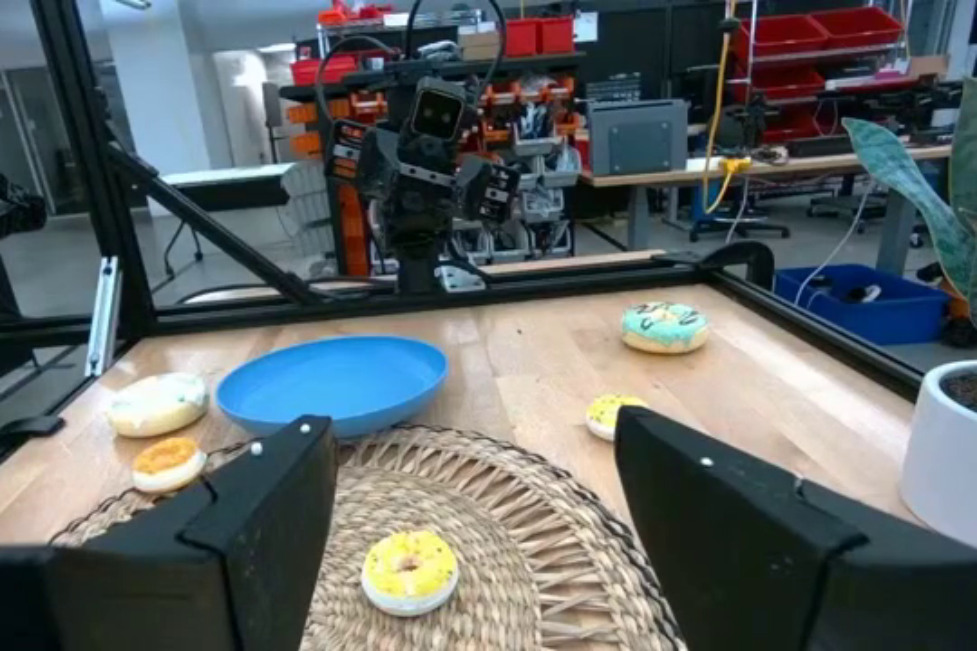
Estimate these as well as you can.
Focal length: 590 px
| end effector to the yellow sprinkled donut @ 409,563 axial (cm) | 13.6 |
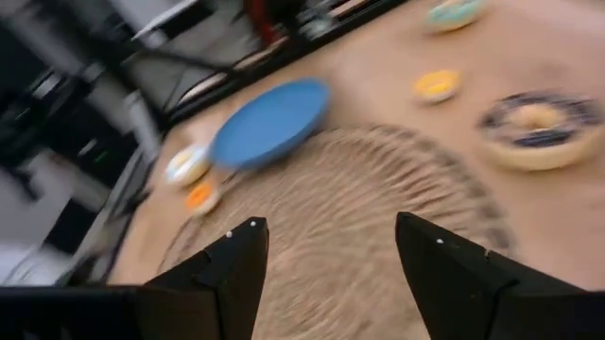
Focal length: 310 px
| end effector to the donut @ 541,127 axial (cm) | 14.3 |
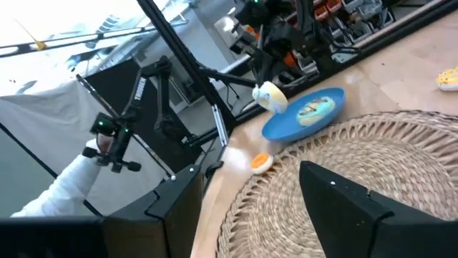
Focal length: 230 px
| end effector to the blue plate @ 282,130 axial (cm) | 40.1 |
